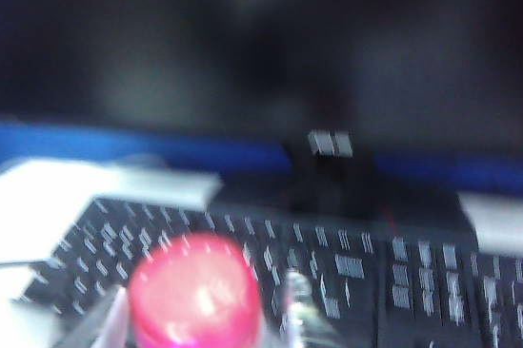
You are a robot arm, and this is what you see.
Q1. What side-to-side motion aligns the claw with the keyboard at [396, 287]? Reply in plain English.
A1. For the keyboard: 0.122 m right.

Q2. What side-to-side motion aligns the claw with the monitor? Reply in plain English.
A2. For the monitor: 0.087 m right.

Q3. How far forward is the keyboard, measured from the fingertips along where the gripper points? Reply in plain English.
A3. About 0.161 m along the axis.

Q4. Camera-to-monitor range? Reply in plain English.
A4. The camera is 0.269 m from the monitor.

